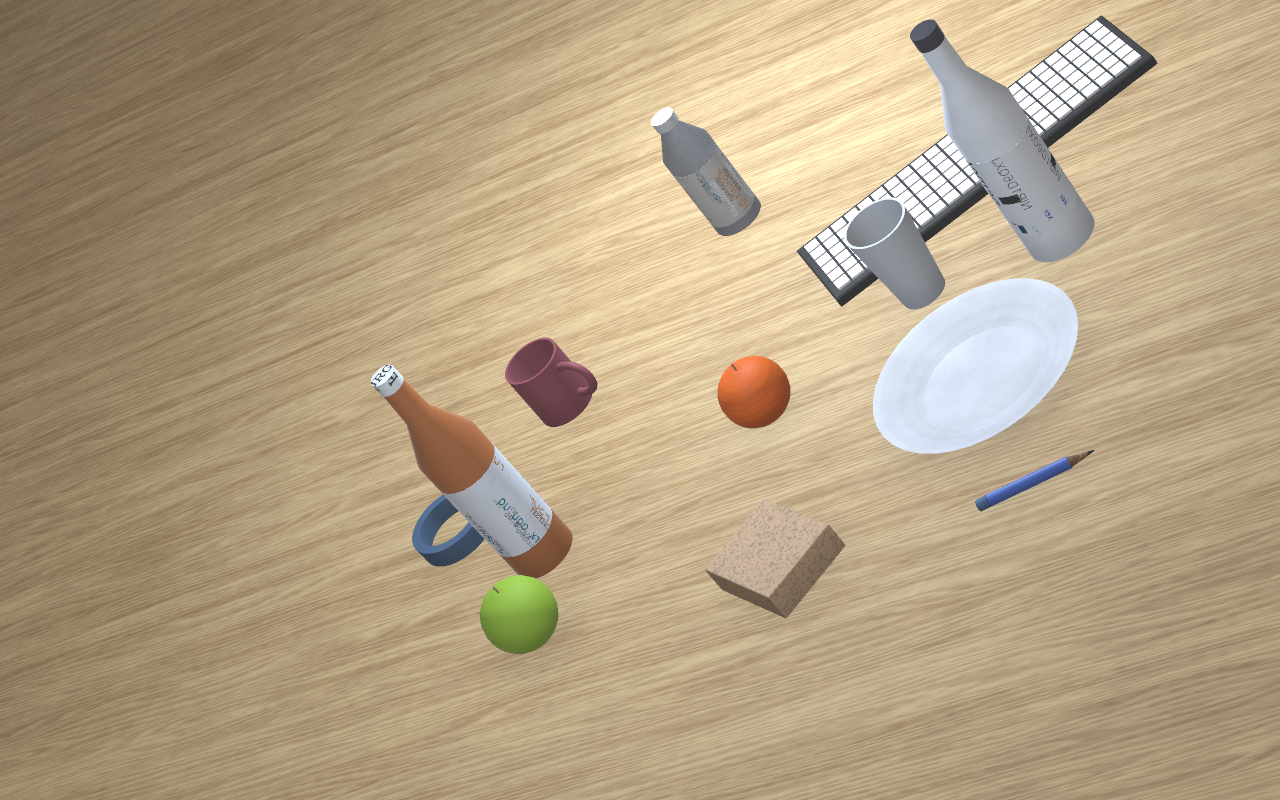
(1) distance camera the surface at <534, 528>
A) 2.3 feet B) 3.7 feet C) 9.6 feet D) 5.9 feet
Solution: C) 9.6 feet
(2) In terms of distance to the camera, which is greater: the surface at <1016, 342> or the surface at <450, 250>?
A) the surface at <450, 250> B) the surface at <1016, 342>
Solution: A) the surface at <450, 250>
(3) Under 14 feet from the camera, the bottle at <479, 481>?
A) No B) Yes
Solution: B) Yes
(4) Find the distance between the box at <775, 557> and the bottle at <479, 481>.
A) 0.6 feet B) 1.2 feet
Solution: B) 1.2 feet
